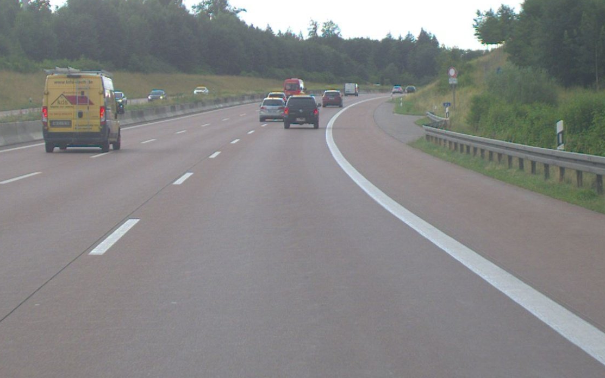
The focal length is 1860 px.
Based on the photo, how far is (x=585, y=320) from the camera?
44.5ft

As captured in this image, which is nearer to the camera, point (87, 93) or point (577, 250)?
point (577, 250)

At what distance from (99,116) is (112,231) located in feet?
113

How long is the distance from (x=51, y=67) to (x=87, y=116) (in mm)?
1856

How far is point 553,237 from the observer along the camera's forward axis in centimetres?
2216

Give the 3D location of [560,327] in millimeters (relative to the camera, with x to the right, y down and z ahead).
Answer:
(1807, 965, 13125)

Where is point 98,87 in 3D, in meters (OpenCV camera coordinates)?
(-6.25, -3.08, 56.85)

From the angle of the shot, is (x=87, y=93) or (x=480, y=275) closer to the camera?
(x=480, y=275)

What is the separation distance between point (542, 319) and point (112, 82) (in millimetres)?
44088

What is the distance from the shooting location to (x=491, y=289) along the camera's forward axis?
51.8 ft

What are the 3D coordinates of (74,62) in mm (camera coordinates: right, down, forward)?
(-6966, -3851, 56828)

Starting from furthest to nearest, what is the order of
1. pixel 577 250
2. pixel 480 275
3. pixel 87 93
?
pixel 87 93, pixel 577 250, pixel 480 275

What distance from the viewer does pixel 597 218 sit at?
25799mm

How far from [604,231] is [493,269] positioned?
5.82m

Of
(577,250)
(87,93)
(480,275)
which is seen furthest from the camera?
(87,93)

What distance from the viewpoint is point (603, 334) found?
12.7 metres

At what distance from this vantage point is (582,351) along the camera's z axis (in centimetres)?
1191

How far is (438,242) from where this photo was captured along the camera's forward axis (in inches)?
830

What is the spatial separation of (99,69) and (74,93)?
1439 millimetres

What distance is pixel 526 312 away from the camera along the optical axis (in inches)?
554

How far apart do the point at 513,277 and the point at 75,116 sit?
41.0 m

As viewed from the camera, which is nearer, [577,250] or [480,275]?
[480,275]

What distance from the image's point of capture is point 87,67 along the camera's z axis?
57.5 metres
